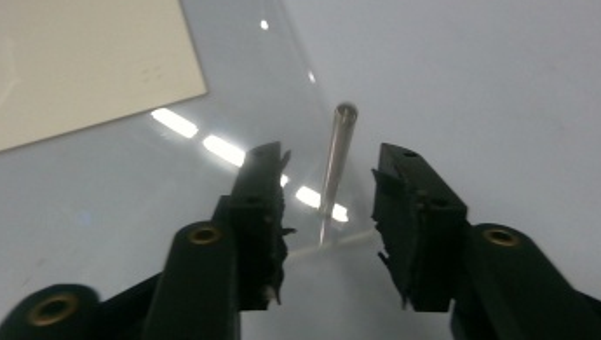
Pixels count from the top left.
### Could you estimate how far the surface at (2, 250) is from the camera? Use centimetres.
14.8 cm

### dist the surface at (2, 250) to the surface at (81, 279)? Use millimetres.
37 mm

